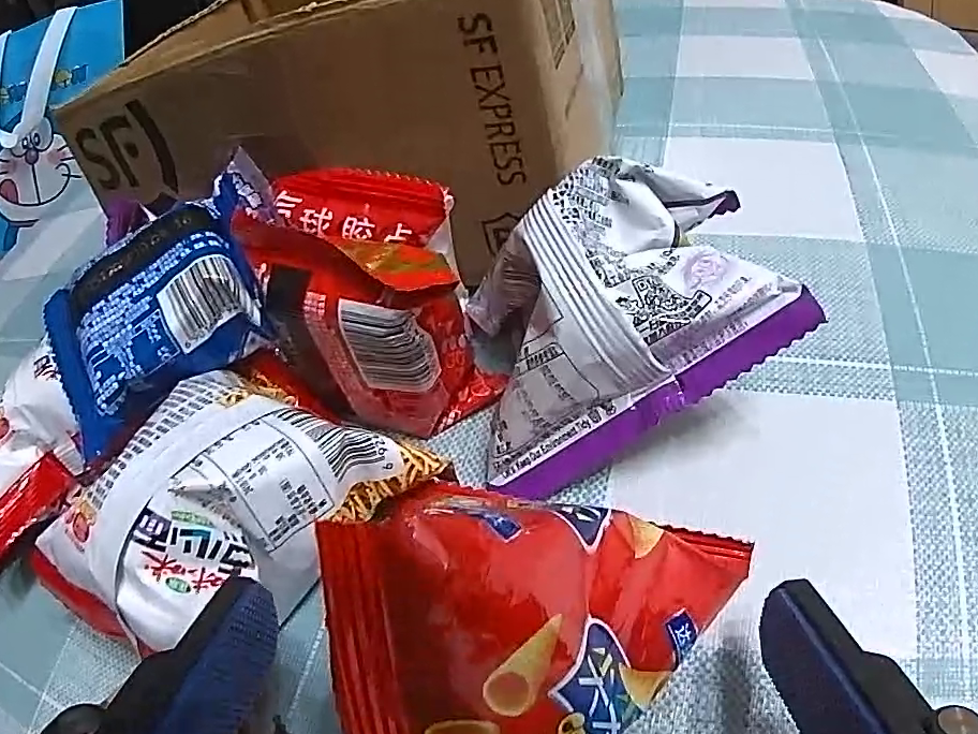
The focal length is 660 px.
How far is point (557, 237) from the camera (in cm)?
15.7
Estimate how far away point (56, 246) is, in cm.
40.6
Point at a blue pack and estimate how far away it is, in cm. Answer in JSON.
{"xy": [43, 63], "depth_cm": 50.0}
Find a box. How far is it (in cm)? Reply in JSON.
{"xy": [460, 54], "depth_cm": 16.8}
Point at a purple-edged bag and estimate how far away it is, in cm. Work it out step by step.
Location: (638, 321)
Opposite edges: (534, 207), (667, 414)
Size in the image = sqrt((667 - 534)^2 + (414 - 207)^2) = 246 px
Physical size ≈ 6.2 cm
Depth = focal length * physical size / size in the image = 660 * 6.2 / 246 = 16.6 cm
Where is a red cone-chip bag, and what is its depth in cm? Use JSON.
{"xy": [501, 635], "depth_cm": 9.8}
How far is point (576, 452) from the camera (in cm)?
17.5
